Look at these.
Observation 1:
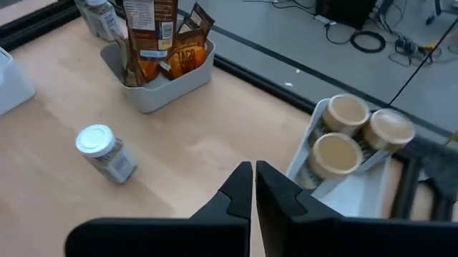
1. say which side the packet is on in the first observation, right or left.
left
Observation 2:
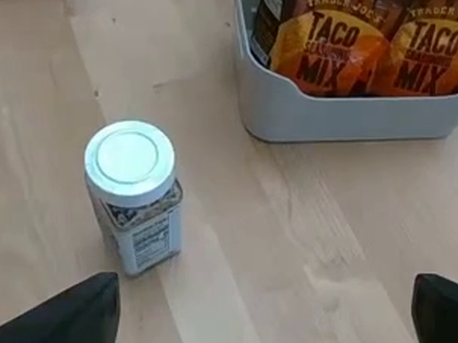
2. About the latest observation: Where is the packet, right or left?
right
